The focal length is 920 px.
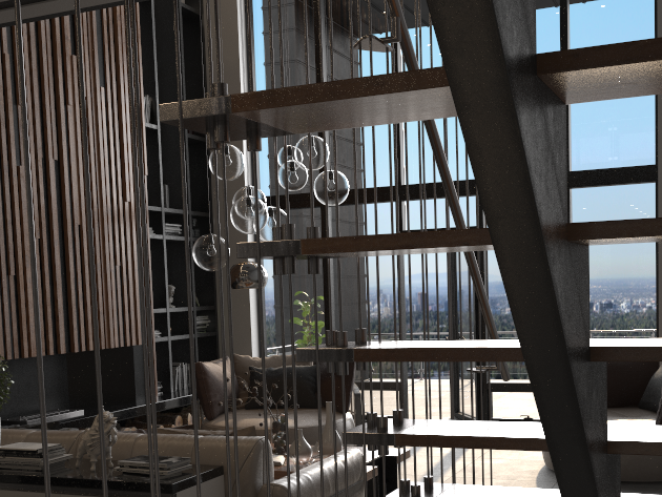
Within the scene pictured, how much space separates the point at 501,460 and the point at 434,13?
22.2ft

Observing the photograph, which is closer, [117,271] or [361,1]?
[117,271]

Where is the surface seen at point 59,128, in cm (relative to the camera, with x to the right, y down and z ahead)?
(-227, -98, 790)

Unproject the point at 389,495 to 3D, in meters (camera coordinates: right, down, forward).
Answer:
(0.16, 0.68, 2.46)

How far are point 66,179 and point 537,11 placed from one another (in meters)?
4.76

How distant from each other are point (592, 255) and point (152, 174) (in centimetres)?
445

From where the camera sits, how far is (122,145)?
8.67m

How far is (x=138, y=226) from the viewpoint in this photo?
1441 millimetres

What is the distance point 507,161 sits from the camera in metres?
1.26

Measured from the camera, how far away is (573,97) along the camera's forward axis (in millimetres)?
1488

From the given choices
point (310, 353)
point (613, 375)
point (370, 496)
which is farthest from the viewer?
point (613, 375)

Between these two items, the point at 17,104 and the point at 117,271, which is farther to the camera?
the point at 117,271

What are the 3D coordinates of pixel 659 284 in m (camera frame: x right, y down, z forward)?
(3.02, 0.33, 8.46)

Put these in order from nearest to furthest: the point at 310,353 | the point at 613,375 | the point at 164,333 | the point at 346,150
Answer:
1. the point at 310,353
2. the point at 613,375
3. the point at 164,333
4. the point at 346,150

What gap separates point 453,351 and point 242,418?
5.96 meters

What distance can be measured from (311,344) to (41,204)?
11.9 ft

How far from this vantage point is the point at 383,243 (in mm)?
1667

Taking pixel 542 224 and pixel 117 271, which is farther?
pixel 117 271

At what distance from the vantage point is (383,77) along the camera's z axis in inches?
55.9

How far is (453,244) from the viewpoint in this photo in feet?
5.30

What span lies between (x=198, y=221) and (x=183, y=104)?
29.4ft

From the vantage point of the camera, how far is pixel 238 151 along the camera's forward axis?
620cm

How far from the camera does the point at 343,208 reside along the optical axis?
10.1 meters
